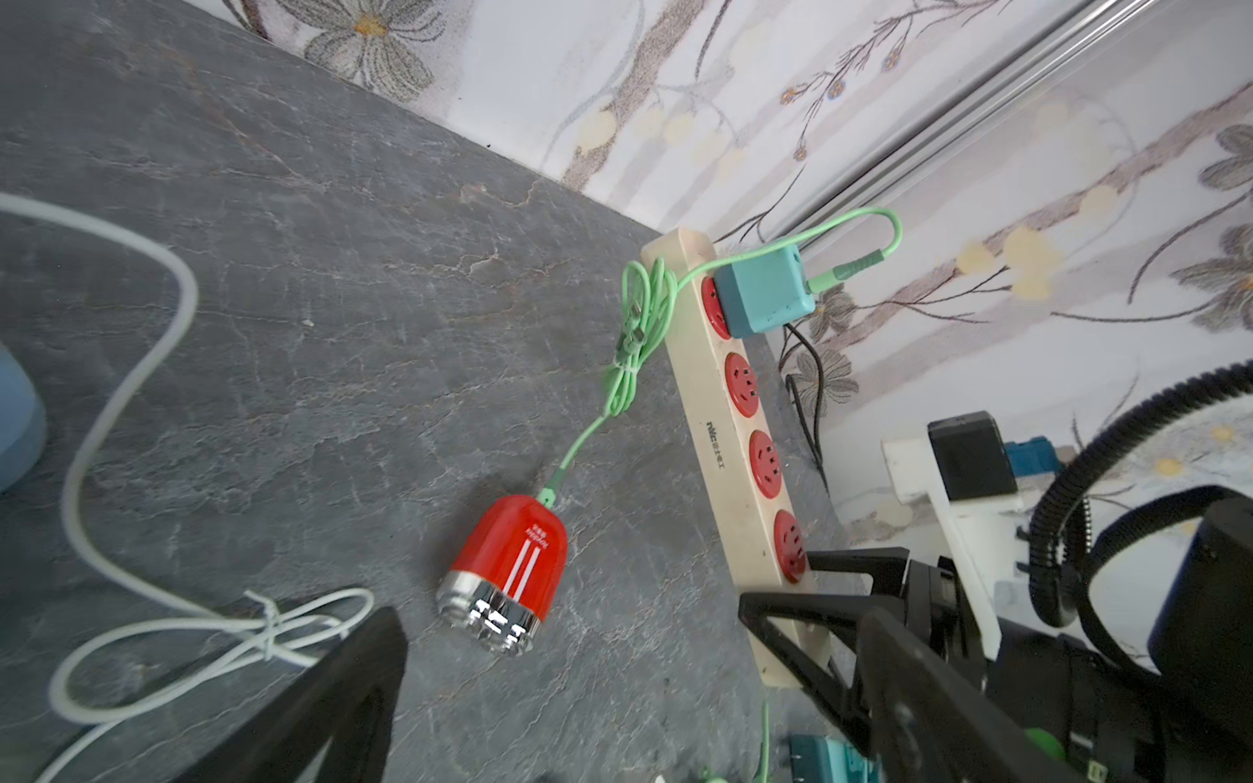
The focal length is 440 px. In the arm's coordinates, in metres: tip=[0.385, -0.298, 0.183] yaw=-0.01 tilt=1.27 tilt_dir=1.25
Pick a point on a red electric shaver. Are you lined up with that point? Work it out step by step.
Red electric shaver: at (504, 577)
Spot straight below the gripper: (371, 696)
Gap right in the picture ≈ 0.032 m
Gap up in the picture ≈ 0.044 m
Picture right, in the arm's axes = (cos(yaw), sin(yaw)) = (cos(-0.01), sin(-0.01)) = (1.000, -0.010)
Picture up, in the arm's axes = (-sin(yaw), cos(yaw)) = (0.010, 1.000)
Move = gap right × picture right + gap up × picture up = 0.032 × (1.000, -0.010) + 0.044 × (0.010, 1.000) = (0.032, 0.044) m
Target = tip + move = (0.385, -0.298) + (0.032, 0.044) = (0.417, -0.254) m
Distance to move = √(0.032² + 0.044²) = 0.054 m
Lined up (within 0.02 m)? 0.054 ≥ 0.02, so no
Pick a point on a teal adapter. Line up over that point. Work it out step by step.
Teal adapter: at (763, 291)
Spot straight below the gripper: (371, 696)
Gap right in the picture ≈ 0.086 m
Gap up in the picture ≈ 0.168 m
Picture right, in the arm's axes = (cos(yaw), sin(yaw)) = (cos(-0.01), sin(-0.01)) = (1.000, -0.010)
Picture up, in the arm's axes = (-sin(yaw), cos(yaw)) = (0.010, 1.000)
Move = gap right × picture right + gap up × picture up = 0.086 × (1.000, -0.010) + 0.168 × (0.010, 1.000) = (0.088, 0.167) m
Target = tip + move = (0.385, -0.298) + (0.088, 0.167) = (0.473, -0.131) m
Distance to move = √(0.088² + 0.167²) = 0.189 m
Lined up before the move (within 0.02 m)? 0.189 ≥ 0.02, so no
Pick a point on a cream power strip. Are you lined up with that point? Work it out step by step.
Cream power strip: at (719, 434)
Spot straight below the gripper: (371, 696)
Gap right in the picture ≈ 0.098 m
Gap up in the picture ≈ 0.109 m
Picture right, in the arm's axes = (cos(yaw), sin(yaw)) = (cos(-0.01), sin(-0.01)) = (1.000, -0.010)
Picture up, in the arm's axes = (-sin(yaw), cos(yaw)) = (0.010, 1.000)
Move = gap right × picture right + gap up × picture up = 0.098 × (1.000, -0.010) + 0.109 × (0.010, 1.000) = (0.099, 0.108) m
Target = tip + move = (0.385, -0.298) + (0.099, 0.108) = (0.484, -0.190) m
Distance to move = √(0.099² + 0.108²) = 0.147 m
Lined up (within 0.02 m)? 0.147 ≥ 0.02, so no
